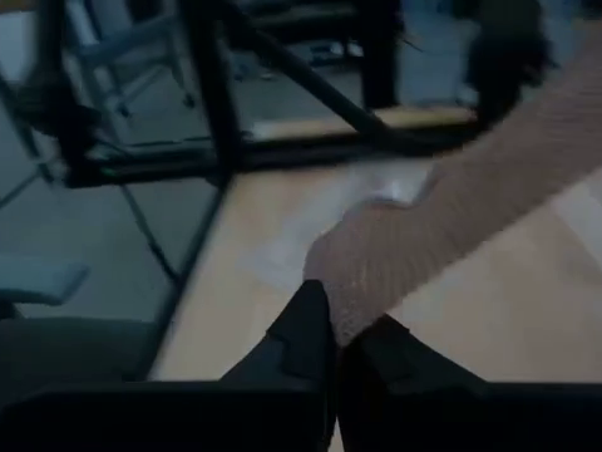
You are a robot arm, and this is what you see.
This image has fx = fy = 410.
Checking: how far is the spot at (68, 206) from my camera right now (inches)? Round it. 84
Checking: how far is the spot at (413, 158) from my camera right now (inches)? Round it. 21
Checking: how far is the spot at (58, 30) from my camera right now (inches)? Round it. 22
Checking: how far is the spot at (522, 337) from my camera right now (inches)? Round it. 12
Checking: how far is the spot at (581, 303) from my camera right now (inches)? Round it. 13
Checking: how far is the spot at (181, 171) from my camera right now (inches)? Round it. 23
